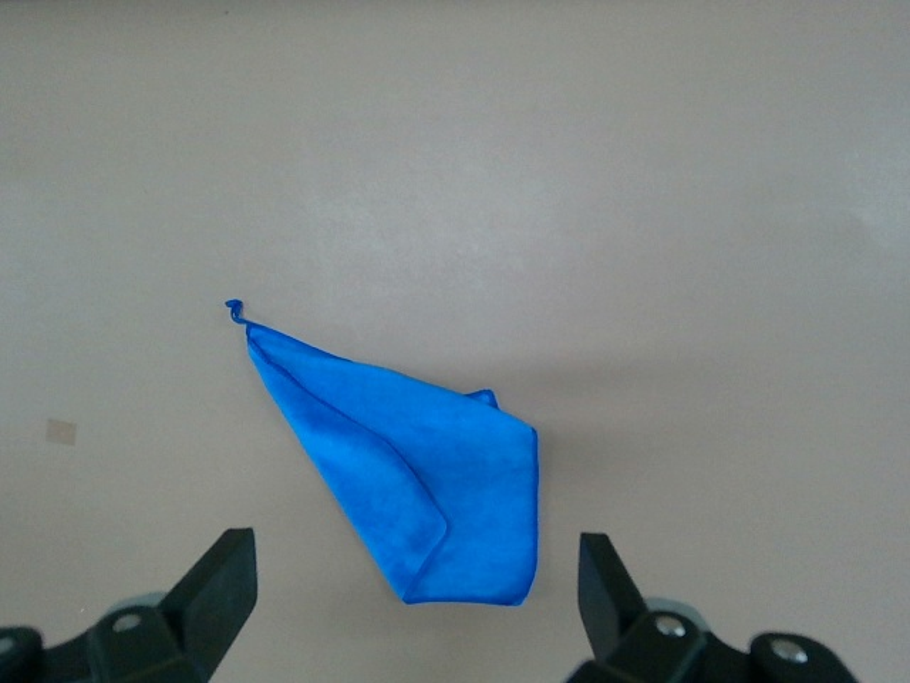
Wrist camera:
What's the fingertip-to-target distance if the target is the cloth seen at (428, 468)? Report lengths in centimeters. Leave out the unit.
40.4
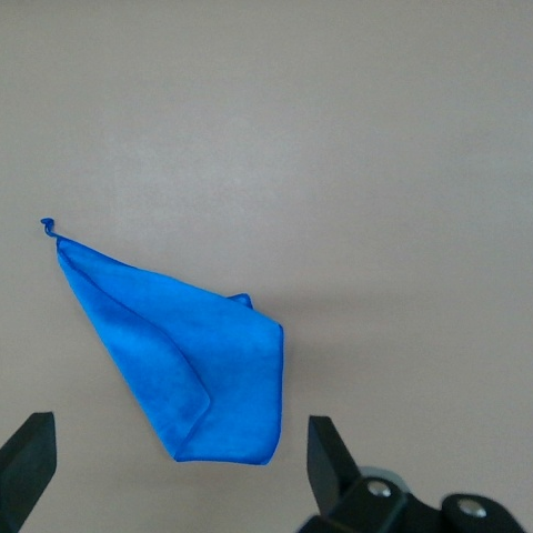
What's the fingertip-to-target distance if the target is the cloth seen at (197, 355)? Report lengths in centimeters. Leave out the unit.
39.8
